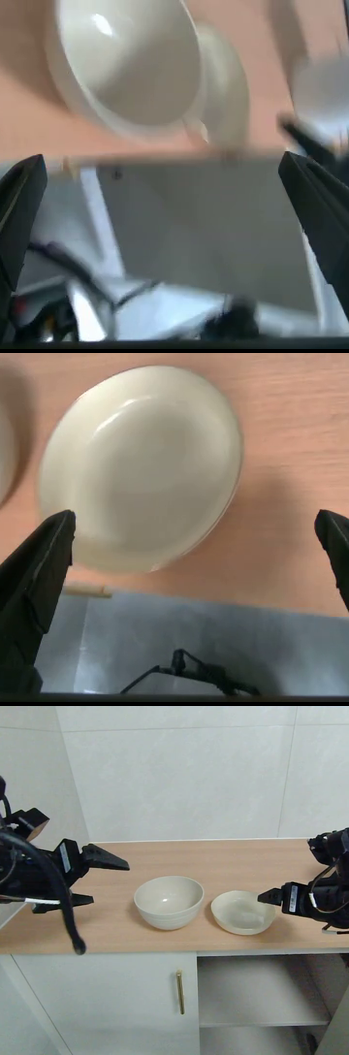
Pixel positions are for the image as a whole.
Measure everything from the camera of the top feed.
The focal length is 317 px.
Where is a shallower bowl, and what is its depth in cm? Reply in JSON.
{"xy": [225, 87], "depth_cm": 42.0}
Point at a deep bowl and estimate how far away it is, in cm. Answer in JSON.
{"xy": [123, 63], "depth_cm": 29.9}
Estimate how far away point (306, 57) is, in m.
0.650
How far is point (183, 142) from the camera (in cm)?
34.9
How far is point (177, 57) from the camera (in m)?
0.285
